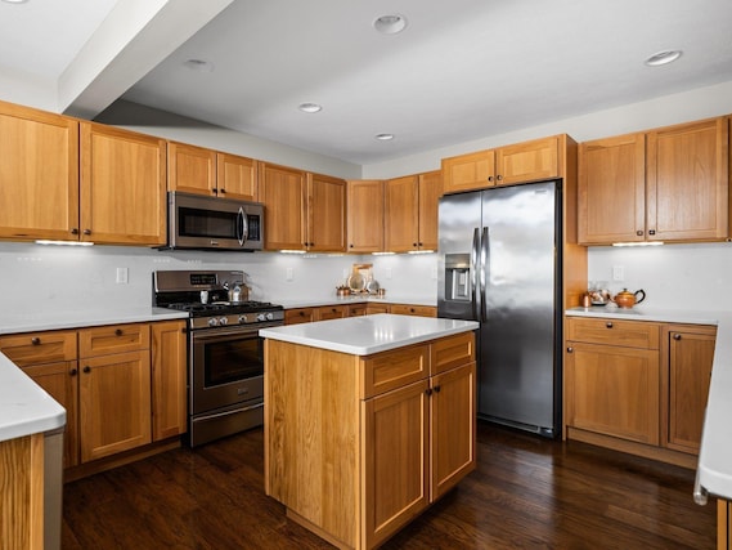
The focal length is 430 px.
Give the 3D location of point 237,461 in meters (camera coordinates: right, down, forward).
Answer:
(-0.84, 1.22, 2.81)

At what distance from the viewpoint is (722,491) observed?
0.60 m

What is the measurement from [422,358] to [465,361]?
439mm

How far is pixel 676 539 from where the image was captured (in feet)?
6.51

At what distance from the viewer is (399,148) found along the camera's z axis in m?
4.65

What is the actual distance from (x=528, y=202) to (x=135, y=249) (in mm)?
3053

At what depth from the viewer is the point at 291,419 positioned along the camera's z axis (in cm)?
203

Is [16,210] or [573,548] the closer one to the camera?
[573,548]

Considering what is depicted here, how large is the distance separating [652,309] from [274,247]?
3116 millimetres

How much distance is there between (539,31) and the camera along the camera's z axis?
7.64 feet

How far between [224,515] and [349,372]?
1.12 meters

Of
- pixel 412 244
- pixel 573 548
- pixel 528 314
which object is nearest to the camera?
pixel 573 548

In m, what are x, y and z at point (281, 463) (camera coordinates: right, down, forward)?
(-0.41, 0.91, 2.09)

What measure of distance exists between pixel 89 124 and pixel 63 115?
142 millimetres

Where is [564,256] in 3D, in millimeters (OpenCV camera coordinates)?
(1469, -134, 3214)

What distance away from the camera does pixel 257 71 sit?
110 inches

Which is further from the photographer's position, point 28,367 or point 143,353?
point 143,353

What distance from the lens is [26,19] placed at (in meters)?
2.19

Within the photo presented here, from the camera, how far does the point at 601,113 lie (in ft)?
11.5

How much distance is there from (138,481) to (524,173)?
3.40 m

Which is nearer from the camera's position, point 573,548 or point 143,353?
point 573,548

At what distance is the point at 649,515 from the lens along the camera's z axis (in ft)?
7.13

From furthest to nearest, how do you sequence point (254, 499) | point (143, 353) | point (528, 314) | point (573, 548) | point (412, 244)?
point (412, 244) > point (528, 314) > point (143, 353) > point (254, 499) > point (573, 548)
